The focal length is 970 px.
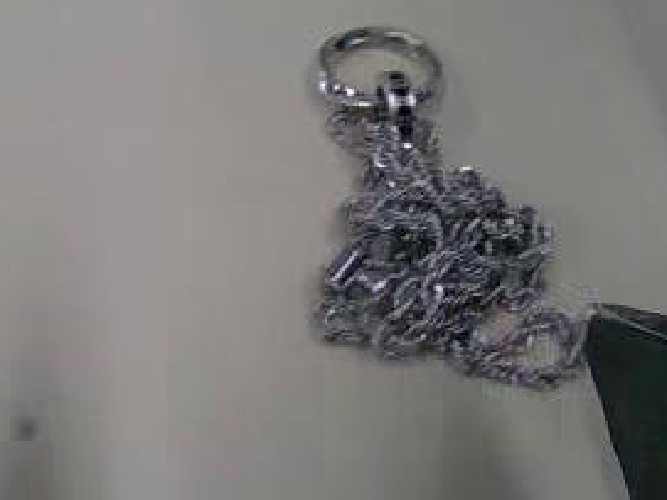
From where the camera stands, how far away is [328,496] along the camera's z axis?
0.410ft

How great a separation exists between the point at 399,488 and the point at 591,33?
0.276ft

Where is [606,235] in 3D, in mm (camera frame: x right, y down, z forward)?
(38, -2, 146)

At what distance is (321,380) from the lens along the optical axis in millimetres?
133

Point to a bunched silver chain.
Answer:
[429, 232]

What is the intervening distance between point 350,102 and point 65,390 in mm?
65

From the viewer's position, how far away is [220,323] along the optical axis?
13.7cm

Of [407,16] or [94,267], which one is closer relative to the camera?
[94,267]

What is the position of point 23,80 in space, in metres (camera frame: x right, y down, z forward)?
(-0.053, -0.029, 0.161)

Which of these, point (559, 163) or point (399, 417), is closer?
point (399, 417)

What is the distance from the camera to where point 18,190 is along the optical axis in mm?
148

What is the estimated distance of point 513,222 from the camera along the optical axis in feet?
0.470

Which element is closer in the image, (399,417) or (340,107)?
(399,417)

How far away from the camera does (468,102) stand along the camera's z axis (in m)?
0.158

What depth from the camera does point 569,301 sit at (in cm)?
14.0

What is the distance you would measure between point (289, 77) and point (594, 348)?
0.247ft

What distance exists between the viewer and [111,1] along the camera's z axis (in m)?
0.171
